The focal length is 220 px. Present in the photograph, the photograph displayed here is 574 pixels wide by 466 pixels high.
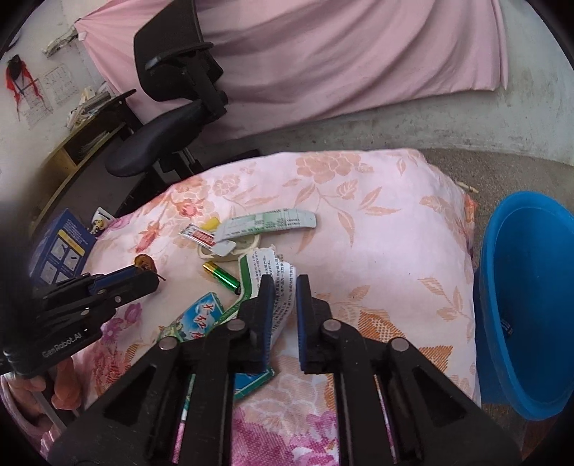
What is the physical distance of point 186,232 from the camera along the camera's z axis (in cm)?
18.9

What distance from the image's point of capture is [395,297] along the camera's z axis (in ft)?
0.362

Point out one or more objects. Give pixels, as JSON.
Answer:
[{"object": "white wrapper", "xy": [276, 274]}]

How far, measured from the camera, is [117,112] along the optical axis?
2.219 ft

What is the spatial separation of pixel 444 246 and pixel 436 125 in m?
1.035

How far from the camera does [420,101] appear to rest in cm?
71.8

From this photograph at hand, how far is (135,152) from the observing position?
50.4 cm

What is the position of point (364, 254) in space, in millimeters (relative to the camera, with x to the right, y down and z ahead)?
(54, 18, 139)

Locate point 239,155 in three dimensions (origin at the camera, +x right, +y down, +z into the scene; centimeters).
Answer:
(-22.3, -37.1, 107.5)

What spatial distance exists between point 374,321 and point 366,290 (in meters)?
0.021

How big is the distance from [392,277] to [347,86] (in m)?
0.847

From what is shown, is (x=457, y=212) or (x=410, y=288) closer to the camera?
(x=410, y=288)

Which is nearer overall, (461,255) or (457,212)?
(461,255)

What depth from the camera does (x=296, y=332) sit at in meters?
0.115

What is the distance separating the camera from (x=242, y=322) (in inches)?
3.07

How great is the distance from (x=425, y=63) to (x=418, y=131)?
365 millimetres

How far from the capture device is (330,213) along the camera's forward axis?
0.566ft

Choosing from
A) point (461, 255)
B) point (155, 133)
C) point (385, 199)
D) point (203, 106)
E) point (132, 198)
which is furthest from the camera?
point (132, 198)
